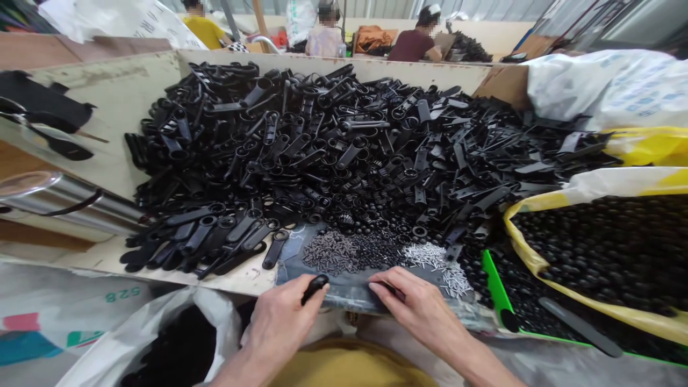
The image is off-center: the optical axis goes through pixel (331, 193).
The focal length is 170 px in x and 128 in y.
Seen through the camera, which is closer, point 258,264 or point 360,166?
point 258,264

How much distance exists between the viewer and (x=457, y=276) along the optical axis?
0.311 meters

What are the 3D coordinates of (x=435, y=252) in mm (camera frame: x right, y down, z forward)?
(206, 156, 335)

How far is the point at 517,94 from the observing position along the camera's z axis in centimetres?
41.2

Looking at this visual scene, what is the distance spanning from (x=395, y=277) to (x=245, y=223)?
11.56 inches

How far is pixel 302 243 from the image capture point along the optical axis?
13.84 inches

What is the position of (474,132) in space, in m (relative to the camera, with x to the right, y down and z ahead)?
(0.329, -0.182, 0.388)

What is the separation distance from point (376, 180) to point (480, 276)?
0.990 ft

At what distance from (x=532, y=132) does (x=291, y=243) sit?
2.178 ft

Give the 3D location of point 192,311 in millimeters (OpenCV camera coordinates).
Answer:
(-465, 529, 567)

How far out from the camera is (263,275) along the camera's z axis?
0.306 meters

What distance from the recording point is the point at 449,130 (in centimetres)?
38.5

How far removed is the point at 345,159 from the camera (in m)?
0.347

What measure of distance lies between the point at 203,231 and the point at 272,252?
13.9 cm

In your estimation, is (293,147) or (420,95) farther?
(420,95)

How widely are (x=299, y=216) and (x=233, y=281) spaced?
0.629 feet

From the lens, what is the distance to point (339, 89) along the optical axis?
0.355m

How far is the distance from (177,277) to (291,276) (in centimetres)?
20.1

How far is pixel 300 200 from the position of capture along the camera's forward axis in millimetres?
387

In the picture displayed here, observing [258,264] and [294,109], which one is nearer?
[258,264]

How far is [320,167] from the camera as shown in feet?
1.239
